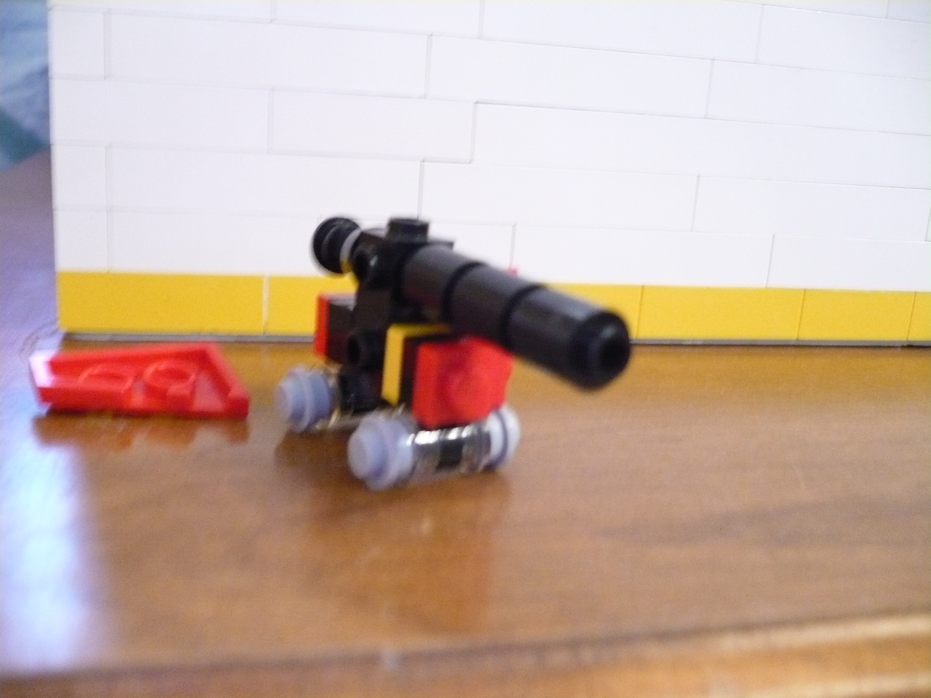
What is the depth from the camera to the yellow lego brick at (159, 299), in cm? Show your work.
Edge pixels: (58, 301), (261, 301)
Real span across the view ≈ 3.3 cm
Span in pixels = 261 − 58 = 203 px
Focal length ≈ 940 px
Depth = focal length × real span ÷ span in pixels = 940 × 3.3 ÷ 203 = 15.3 cm
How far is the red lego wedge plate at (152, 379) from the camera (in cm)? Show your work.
Edge pixels: (32, 379), (239, 379)
Real span across the view ≈ 2.6 cm
Span in pixels = 239 − 32 = 207 px
Depth = focal length × real span ÷ span in pixels = 940 × 2.6 ÷ 207 = 11.8 cm
